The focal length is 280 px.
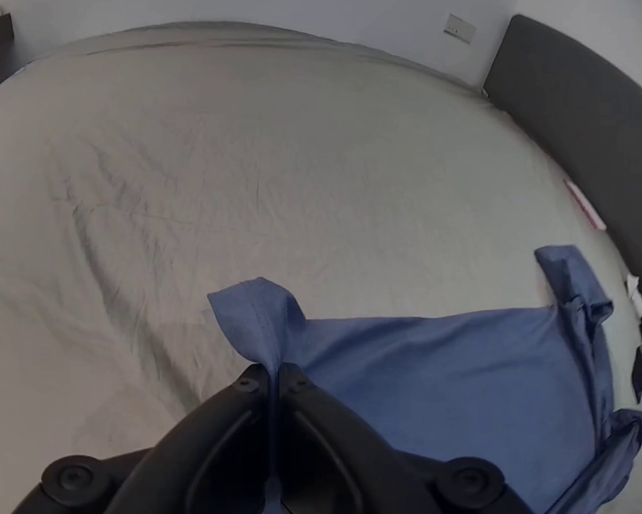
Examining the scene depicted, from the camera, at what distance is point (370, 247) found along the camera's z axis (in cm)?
26.1

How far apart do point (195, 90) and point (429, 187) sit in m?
0.400

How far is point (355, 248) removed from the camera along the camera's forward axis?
10.03 inches

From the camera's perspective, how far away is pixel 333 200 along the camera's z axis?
11.26 inches

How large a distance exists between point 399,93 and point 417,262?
535 mm

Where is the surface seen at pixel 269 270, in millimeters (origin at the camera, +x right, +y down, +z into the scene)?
(-40, 11, 216)

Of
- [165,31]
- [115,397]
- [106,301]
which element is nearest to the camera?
[115,397]

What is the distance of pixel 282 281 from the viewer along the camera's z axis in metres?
0.213

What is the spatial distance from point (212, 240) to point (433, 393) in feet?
0.709

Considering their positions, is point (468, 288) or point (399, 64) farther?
point (399, 64)

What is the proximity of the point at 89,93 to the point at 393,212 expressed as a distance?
552 mm

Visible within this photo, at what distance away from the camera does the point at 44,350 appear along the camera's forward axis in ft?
0.388

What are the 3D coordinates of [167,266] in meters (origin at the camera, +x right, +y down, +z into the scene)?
(-0.117, 0.008, 0.190)

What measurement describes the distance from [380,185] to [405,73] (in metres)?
0.733

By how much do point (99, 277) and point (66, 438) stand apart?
0.407 ft

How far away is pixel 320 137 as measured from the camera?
1.178 ft

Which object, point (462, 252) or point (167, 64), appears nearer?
point (462, 252)

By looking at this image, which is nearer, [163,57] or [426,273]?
[426,273]

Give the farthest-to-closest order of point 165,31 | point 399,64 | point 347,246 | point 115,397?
point 399,64 > point 165,31 > point 347,246 > point 115,397

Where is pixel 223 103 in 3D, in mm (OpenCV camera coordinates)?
(-142, -236, 362)

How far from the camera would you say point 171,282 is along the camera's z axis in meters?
0.184

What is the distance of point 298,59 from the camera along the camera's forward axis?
592 millimetres

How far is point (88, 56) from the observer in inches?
17.50
